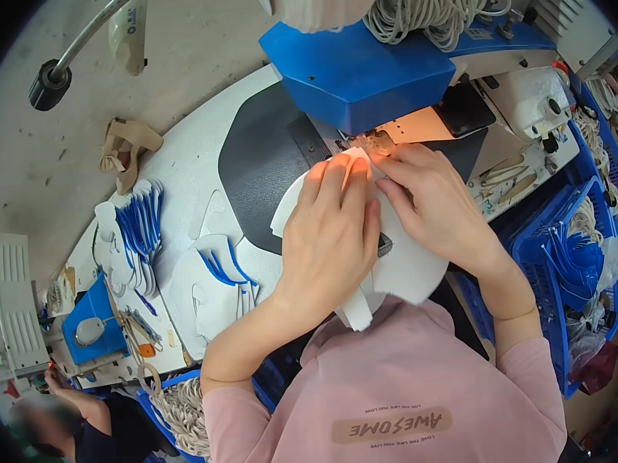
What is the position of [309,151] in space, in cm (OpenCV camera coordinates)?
(0.0, -8.3, 23.7)

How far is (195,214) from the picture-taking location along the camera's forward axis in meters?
0.463

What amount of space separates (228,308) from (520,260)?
2.317 feet

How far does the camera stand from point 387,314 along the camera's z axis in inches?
15.45

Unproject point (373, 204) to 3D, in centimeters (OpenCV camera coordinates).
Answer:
(5.8, -2.5, 20.8)

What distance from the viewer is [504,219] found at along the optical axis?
0.684 metres

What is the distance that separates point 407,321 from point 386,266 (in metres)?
0.180

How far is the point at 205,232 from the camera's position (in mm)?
453

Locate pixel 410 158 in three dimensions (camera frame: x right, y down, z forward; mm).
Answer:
(85, -62, 181)

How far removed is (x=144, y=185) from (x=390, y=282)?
566 millimetres

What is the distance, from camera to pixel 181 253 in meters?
0.453

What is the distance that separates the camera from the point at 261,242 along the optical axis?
237 millimetres

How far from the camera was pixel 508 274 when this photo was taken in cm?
17.0

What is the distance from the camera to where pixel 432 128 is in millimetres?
218

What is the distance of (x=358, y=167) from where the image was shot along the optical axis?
211mm

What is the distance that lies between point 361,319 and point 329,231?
0.354 ft
